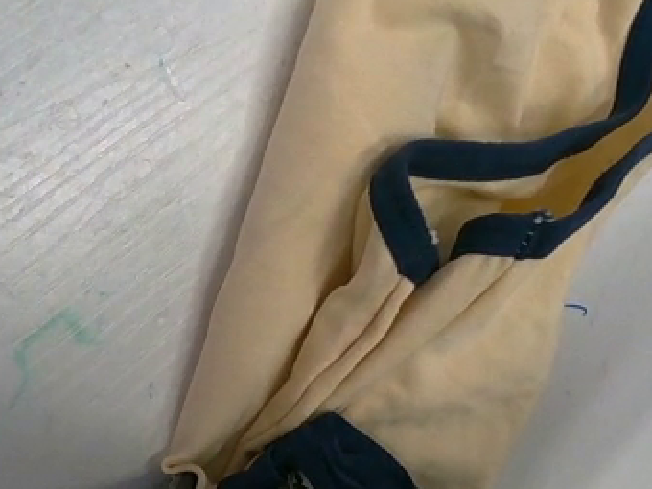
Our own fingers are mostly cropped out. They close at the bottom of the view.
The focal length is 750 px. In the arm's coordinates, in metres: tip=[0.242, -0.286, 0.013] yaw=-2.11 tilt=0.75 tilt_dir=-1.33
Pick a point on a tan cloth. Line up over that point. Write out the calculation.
Tan cloth: at (474, 16)
Spot straight below the gripper: (233, 480)
Gap right in the image ≈ 0.050 m
Gap up in the image ≈ 0.086 m
Image right, in the arm's axes = (cos(yaw), sin(yaw)) = (cos(-2.11), sin(-2.11)) = (-0.513, -0.858)
Image up, in the arm's axes = (-sin(yaw), cos(yaw)) = (0.858, -0.513)
Move = gap right * image right + gap up * image up = 0.050 * (-0.513, -0.858) + 0.086 * (0.858, -0.513) = (0.048, -0.087) m
Target = tip + move = (0.242, -0.286) + (0.048, -0.087) = (0.290, -0.373) m
Length of the move = sqrt(0.048^2 + (-0.087)^2) = 0.099 m
Lined up already (within 0.02 m)? 0.099 >= 0.02, so no
